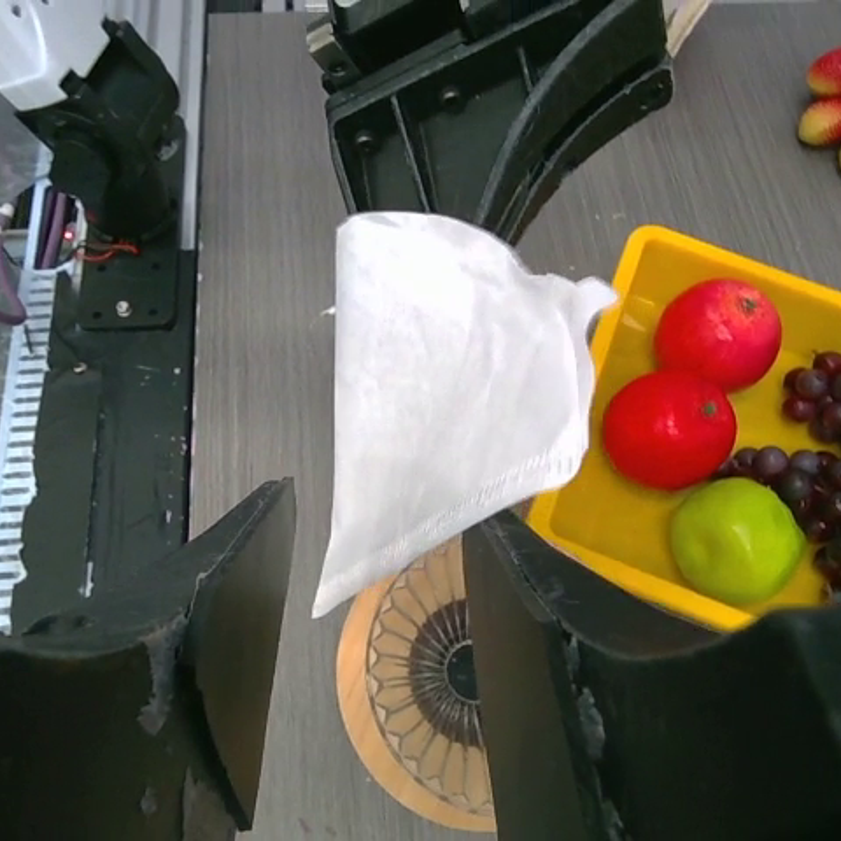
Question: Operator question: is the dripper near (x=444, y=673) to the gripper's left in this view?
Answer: No

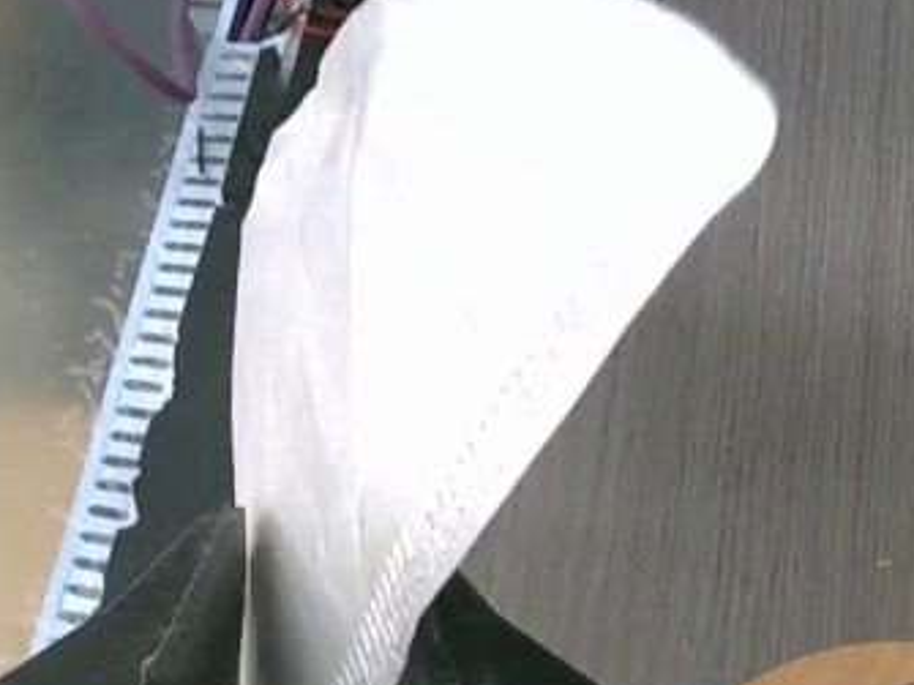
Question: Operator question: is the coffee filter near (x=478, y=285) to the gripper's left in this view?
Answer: No

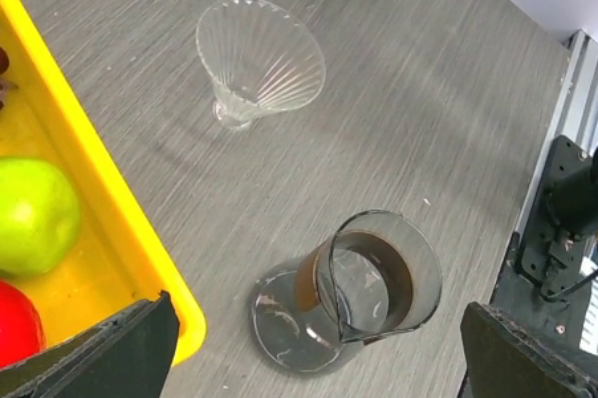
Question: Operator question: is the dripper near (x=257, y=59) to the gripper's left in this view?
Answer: Yes

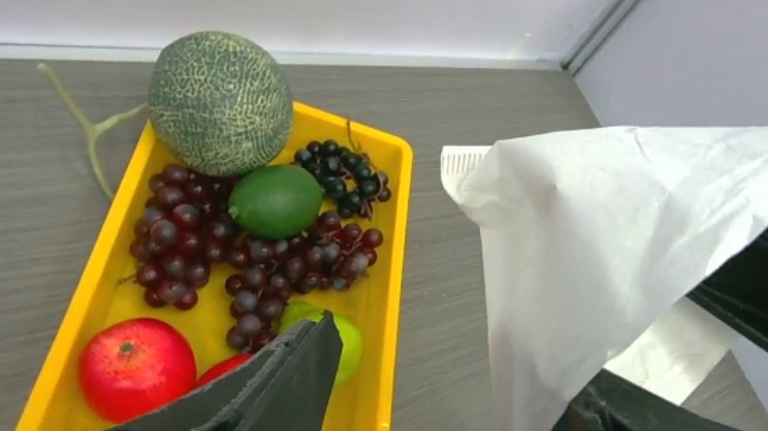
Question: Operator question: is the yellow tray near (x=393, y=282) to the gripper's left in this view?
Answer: Yes

